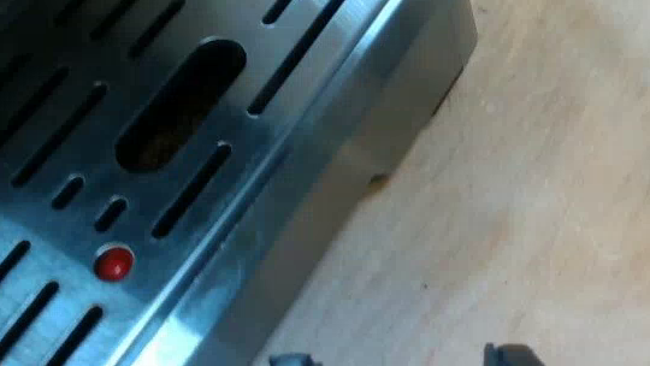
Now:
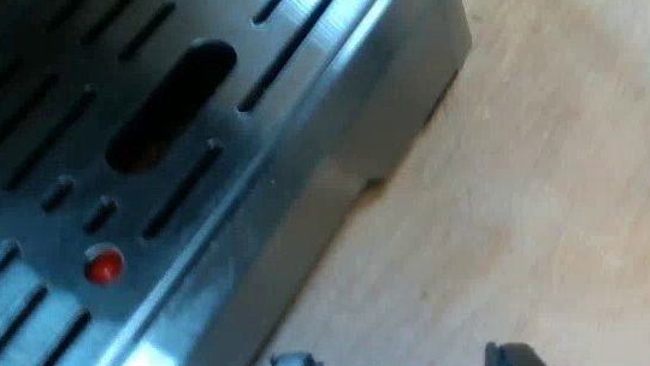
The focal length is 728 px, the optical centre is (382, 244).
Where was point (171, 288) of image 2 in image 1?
[180, 287]
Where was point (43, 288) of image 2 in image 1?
[54, 284]
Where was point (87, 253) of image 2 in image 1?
[97, 251]
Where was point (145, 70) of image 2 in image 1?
[153, 67]
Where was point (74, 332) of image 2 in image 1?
[84, 329]
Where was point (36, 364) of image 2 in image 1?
[52, 358]
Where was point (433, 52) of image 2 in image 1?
[438, 48]
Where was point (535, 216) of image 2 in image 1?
[534, 211]
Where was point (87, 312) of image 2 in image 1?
[97, 309]
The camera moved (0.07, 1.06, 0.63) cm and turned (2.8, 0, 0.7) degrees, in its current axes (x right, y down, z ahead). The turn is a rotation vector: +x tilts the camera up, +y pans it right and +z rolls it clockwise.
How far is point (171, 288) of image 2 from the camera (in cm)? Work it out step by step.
Match in image 1: (180, 287)
Lens distortion: small
Corrected for the turn = (180, 287) rotated by (-2.8, 0, -0.7) degrees = (180, 325)
Parallax in y = 325 - 288 = 37 px
Pixels from centre = 325 - 244 = 81 px
Depth = (focal length × move down - pixels from centre × move ahead) / parallax = (728 × 1.06 - 81 × 0.63) / 37 = (771.68 - 51.03) / 37 = 720.65 / 37 = 19.5 cm
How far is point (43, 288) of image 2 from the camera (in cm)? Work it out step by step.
Match in image 1: (54, 284)
Lens distortion: small
Corrected for the turn = (54, 284) rotated by (-2.8, 0, -0.7) degrees = (53, 324)
Parallax in y = 324 - 288 = 36 px
Pixels from centre = 324 - 244 = 80 px
Depth = (focal length × move down - pixels from centre × move ahead) / parallax = (728 × 1.06 - 80 × 0.63) / 36 = (771.68 - 50.4) / 36 = 721.28 / 36 = 20.0 cm
